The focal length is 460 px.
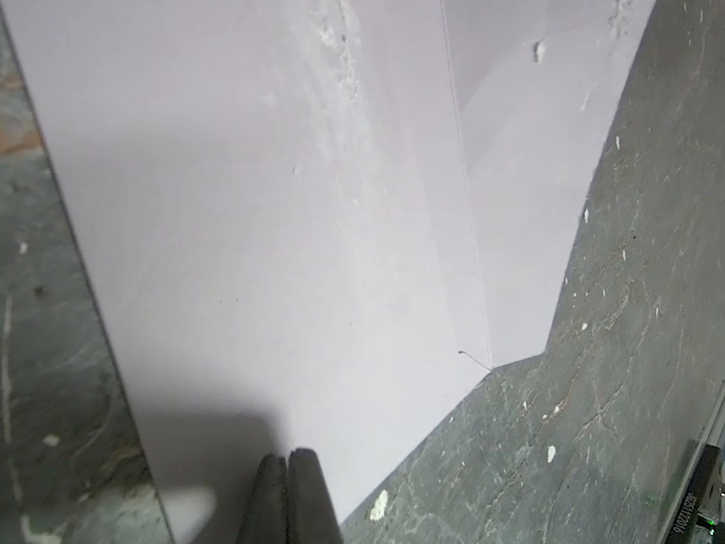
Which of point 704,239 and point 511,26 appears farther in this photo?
point 704,239

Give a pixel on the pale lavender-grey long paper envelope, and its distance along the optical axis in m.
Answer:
(237,155), 0.084 m

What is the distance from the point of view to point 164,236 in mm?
75

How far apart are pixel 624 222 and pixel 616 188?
22mm

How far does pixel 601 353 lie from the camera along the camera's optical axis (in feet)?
0.824

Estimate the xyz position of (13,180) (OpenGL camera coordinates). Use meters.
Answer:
(-0.050, 0.012, -0.058)

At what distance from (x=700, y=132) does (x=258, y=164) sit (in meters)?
0.408

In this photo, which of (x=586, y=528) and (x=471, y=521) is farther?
(x=586, y=528)

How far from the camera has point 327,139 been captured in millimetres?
100

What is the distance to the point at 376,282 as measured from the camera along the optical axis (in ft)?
0.387

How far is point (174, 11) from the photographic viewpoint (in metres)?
0.071

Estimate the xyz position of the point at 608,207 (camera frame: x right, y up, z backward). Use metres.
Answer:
(0.116, 0.031, -0.242)

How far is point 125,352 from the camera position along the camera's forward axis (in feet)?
0.238

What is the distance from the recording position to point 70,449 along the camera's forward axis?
0.225ft

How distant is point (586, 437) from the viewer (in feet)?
0.802

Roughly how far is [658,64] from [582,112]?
0.385ft

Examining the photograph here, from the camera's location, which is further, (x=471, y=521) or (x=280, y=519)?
(x=471, y=521)

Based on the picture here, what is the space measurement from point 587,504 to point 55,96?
0.277 metres
